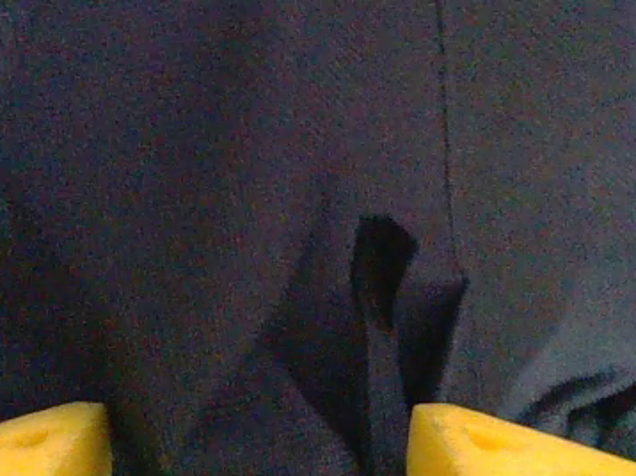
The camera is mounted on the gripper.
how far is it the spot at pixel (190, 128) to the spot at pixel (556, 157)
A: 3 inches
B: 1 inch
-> A: 3 inches
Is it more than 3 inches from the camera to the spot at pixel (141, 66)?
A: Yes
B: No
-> A: Yes
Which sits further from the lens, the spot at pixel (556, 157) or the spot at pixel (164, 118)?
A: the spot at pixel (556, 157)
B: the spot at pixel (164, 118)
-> A: the spot at pixel (556, 157)
